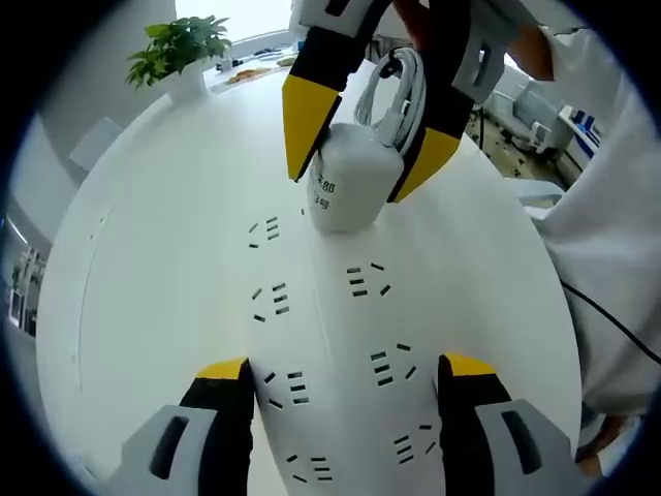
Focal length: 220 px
Prompt: Check whether pixel 500,335 lies at a greater depth than pixel 408,205.
A: Yes
B: No
Response: B

Prompt: Pixel 408,205 from pixel 265,388, distance?
A: 17 centimetres
B: 8 centimetres
C: 11 centimetres
Response: A

Prompt: Give me the depth of pixel 499,313.
A: 13 centimetres
B: 8 centimetres
C: 20 centimetres
Response: A

Prompt: Find the distance between pixel 254,130 and the camera.
A: 249 centimetres
B: 53 centimetres
C: 25 centimetres
D: 115 centimetres
Response: C

Prompt: Report the depth value at pixel 189,340.
A: 12 centimetres
B: 7 centimetres
C: 21 centimetres
Response: A

Prompt: Distance of pixel 265,388 from the lens?
A: 9 centimetres
B: 5 centimetres
Response: A

Prompt: What is the distance between the camera and pixel 399,169?
A: 6 centimetres
B: 9 centimetres
Response: B

